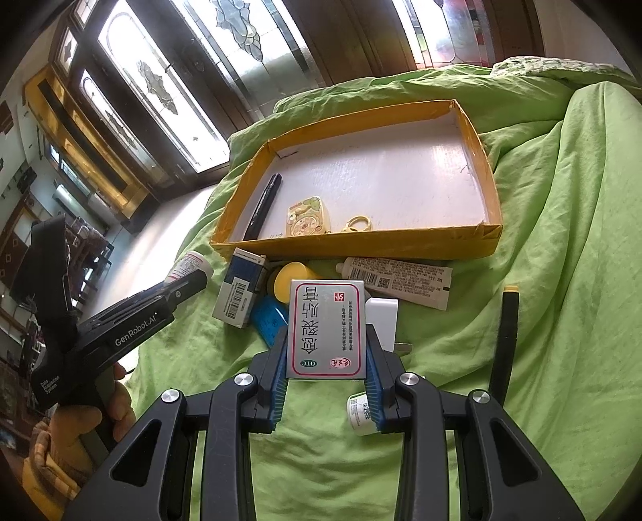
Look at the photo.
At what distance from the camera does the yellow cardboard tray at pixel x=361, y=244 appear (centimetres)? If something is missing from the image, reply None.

Depth: 20.5 cm.

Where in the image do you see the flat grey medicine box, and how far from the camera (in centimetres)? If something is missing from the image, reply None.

x=327, y=328, 10.3 cm

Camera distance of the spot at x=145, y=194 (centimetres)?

214.4 cm.

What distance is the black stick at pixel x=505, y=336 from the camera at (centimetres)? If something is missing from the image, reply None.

The depth is 12.7 cm.

